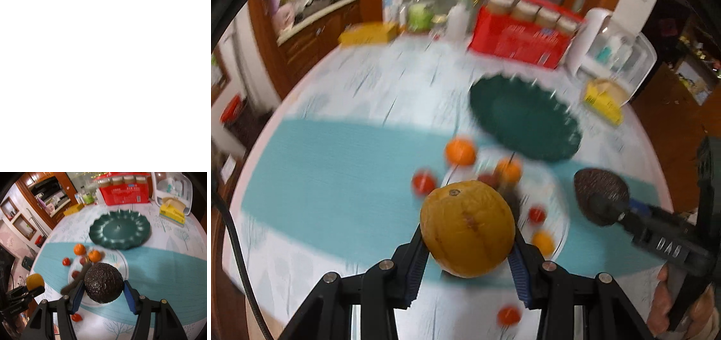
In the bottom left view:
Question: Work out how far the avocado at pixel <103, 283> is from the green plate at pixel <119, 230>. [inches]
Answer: 9.5

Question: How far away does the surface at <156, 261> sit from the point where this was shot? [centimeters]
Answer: 18.8

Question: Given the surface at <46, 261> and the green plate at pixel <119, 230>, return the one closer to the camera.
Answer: green plate at pixel <119, 230>

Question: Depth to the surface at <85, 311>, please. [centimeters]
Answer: 18.5

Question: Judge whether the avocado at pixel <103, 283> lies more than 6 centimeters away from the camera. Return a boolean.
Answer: True

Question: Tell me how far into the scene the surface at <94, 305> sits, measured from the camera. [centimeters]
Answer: 18.8

